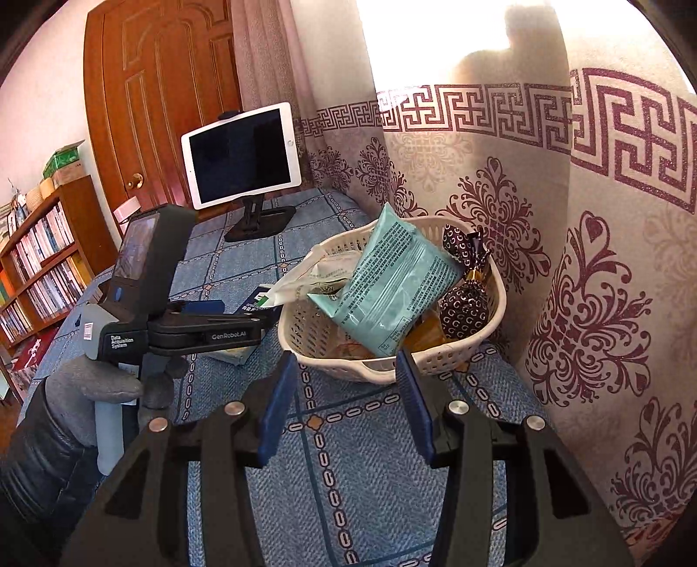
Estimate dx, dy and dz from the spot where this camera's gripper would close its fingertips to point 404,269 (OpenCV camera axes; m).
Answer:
(0.037, -0.049, 0.047)

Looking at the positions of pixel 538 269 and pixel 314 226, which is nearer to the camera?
pixel 538 269

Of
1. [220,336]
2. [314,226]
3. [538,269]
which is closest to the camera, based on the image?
[220,336]

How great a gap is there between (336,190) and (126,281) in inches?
22.09

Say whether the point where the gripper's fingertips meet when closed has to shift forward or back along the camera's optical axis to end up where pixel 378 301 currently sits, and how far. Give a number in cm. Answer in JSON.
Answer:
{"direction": "forward", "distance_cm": 3.6}

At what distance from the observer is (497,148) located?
0.182 m

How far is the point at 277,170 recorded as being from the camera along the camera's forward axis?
17.71 inches

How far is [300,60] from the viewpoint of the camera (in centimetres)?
42.6

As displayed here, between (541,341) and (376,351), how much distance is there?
0.380 ft

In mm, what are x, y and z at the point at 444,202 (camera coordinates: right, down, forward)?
(104, -91, 260)

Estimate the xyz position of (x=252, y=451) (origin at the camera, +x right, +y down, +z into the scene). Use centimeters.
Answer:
(-2.6, 4.5, 6.1)

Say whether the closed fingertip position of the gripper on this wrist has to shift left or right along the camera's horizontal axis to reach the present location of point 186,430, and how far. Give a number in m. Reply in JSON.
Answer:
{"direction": "left", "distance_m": 0.053}

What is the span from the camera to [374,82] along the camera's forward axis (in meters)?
0.231

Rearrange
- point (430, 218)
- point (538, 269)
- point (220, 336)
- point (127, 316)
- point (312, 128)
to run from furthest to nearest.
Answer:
point (312, 128)
point (430, 218)
point (538, 269)
point (220, 336)
point (127, 316)

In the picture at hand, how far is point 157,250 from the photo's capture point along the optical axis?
13.6 centimetres

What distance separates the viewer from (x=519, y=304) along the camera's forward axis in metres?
0.227

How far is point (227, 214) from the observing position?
639mm

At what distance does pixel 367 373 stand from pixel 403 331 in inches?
1.55

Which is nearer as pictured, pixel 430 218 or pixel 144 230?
pixel 144 230

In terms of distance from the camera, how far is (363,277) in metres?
0.167

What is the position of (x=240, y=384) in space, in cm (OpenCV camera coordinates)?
(-10.1, 9.1, 23.0)

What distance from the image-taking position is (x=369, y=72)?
0.333m

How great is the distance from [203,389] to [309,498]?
5.99 inches

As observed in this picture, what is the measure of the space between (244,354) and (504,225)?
28.0cm

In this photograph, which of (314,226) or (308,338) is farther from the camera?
(314,226)

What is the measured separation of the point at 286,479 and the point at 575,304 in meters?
0.217

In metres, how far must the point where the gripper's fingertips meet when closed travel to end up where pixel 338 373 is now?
0.043
